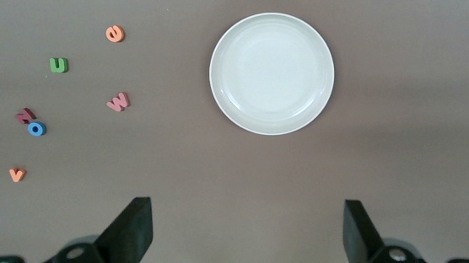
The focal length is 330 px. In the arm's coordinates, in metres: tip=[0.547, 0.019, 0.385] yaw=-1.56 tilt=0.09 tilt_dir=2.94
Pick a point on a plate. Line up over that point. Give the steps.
Plate: at (271, 63)
Where the gripper would land: (267, 77)
Error right in the image ~ 0.006 m
Error up in the image ~ 0.023 m
Image right, in the arm's axes = (cos(yaw), sin(yaw)) = (cos(-1.56), sin(-1.56)) = (0.011, -1.000)
Image up, in the arm's axes = (-sin(yaw), cos(yaw)) = (1.000, 0.011)
Move = error right * image right + error up * image up = 0.006 * (0.011, -1.000) + 0.023 * (1.000, 0.011) = (0.023, -0.006) m
New position = tip + move = (0.547, 0.019) + (0.023, -0.006) = (0.570, 0.013) m
Length of the move = sqrt(0.023**2 + (-0.006)**2) = 0.024 m
Lined up already (within 0.02 m)? 0.024 >= 0.02, so no
